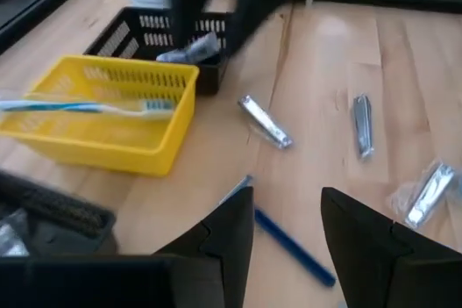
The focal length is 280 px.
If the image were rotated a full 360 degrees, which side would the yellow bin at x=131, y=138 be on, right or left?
left
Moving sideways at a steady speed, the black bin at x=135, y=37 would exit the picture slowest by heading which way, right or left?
right
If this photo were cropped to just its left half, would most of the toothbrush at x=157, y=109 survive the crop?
yes
